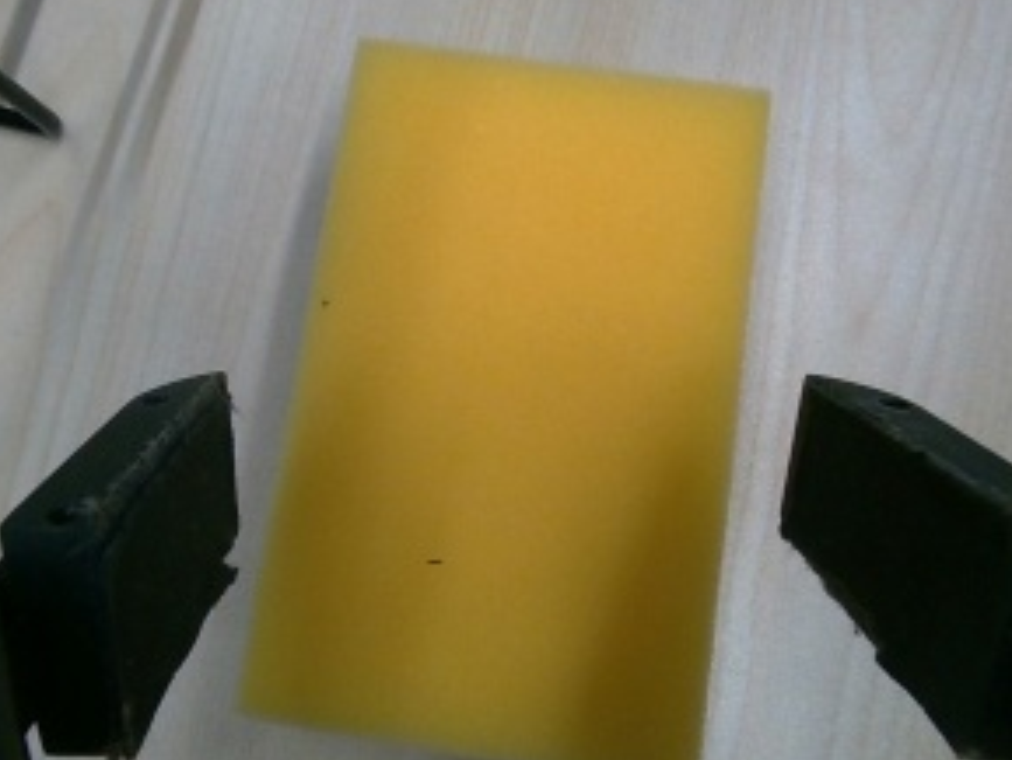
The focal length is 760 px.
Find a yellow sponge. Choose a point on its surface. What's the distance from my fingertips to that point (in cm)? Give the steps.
Where the fingertips would meet: pixel (509, 422), depth ≈ 11.4 cm
Yellow sponge: pixel (484, 621), depth ≈ 11.3 cm
Ahead = object depth - fingertip depth = 11.3 - 11.4 = -0.1 cm
Right of the fingertips ≈ -0.4 cm
Down from the fingertips ≈ 3.0 cm
Total distance = sqrt(ahead^2 + right^2 + down^2) = sqrt((-0.1)^2 + (-0.4)^2 + 3.0^2) = 3.0 cm
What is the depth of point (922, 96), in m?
0.16
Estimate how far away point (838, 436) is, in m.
0.09
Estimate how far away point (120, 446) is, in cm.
7.8
